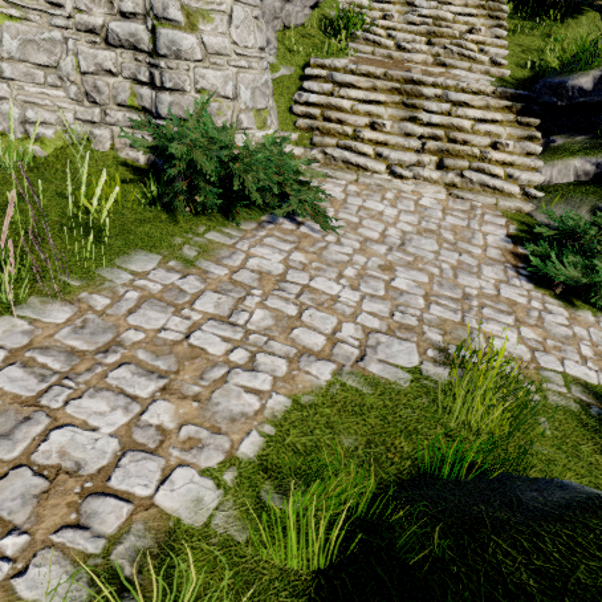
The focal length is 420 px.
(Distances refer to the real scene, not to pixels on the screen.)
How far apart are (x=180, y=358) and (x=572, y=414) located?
3.38 m

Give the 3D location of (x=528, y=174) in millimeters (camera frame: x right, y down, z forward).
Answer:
(4175, -2311, 7613)

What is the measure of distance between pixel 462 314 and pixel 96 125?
233 inches

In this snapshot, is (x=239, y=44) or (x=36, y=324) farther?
(x=239, y=44)

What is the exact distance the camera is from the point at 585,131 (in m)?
7.89

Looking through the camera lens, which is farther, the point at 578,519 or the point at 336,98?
the point at 336,98

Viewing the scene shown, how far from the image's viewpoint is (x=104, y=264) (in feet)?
13.8

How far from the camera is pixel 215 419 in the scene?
291cm

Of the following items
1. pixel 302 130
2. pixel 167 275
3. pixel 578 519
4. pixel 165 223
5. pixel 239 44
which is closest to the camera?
pixel 578 519

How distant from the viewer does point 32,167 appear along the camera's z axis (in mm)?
6274

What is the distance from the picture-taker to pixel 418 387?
140 inches

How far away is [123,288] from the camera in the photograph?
13.2 ft

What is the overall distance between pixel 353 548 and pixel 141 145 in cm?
490

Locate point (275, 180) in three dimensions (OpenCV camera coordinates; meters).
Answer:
(-0.32, -1.56, 5.61)

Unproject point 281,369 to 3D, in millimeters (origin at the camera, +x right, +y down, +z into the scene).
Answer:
(-149, 559, 3448)

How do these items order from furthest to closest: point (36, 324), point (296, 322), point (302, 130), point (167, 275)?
point (302, 130)
point (167, 275)
point (296, 322)
point (36, 324)

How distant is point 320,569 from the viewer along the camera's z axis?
2.21 m

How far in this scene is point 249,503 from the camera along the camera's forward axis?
2.48 metres

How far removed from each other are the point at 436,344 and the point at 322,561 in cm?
248

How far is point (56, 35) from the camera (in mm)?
6124

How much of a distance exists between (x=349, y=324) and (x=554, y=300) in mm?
3159

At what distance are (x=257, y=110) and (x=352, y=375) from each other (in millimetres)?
4607

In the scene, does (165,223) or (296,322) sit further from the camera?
(165,223)
